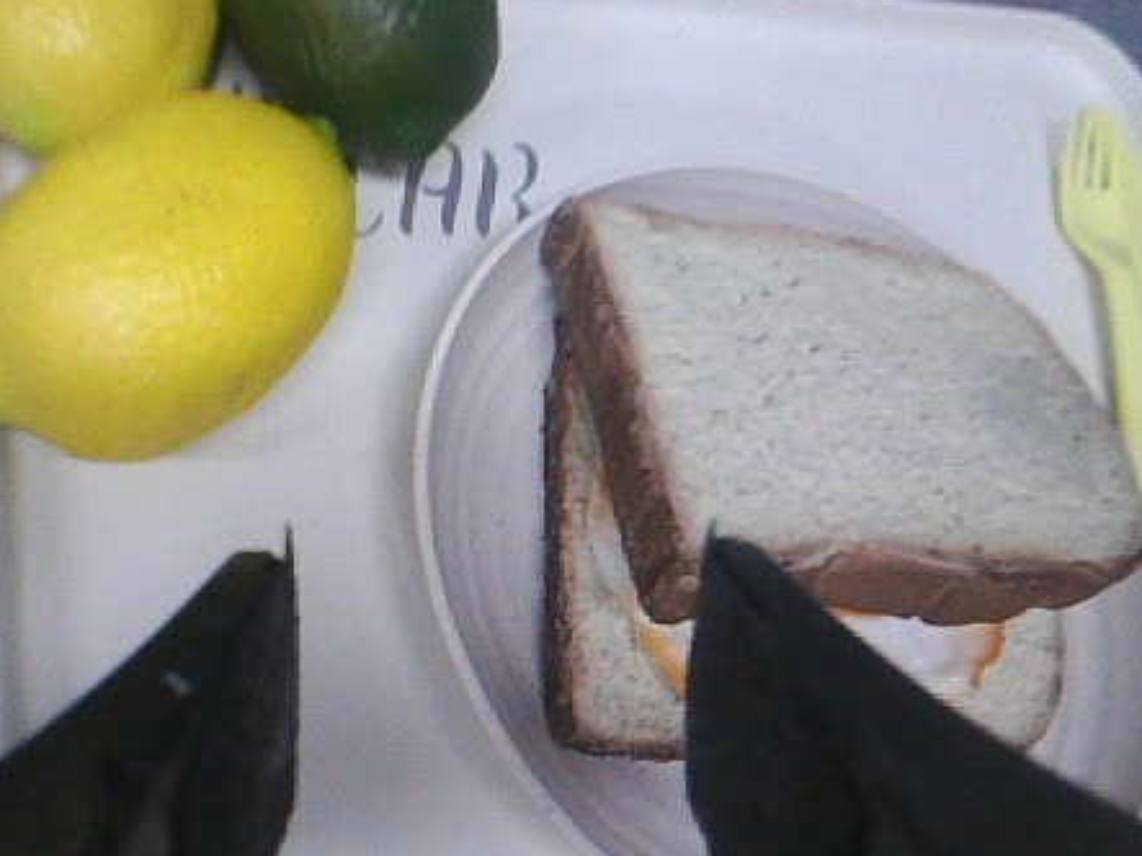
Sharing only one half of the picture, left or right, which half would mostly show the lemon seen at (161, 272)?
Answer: left
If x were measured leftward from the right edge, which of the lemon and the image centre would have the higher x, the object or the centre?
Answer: the object
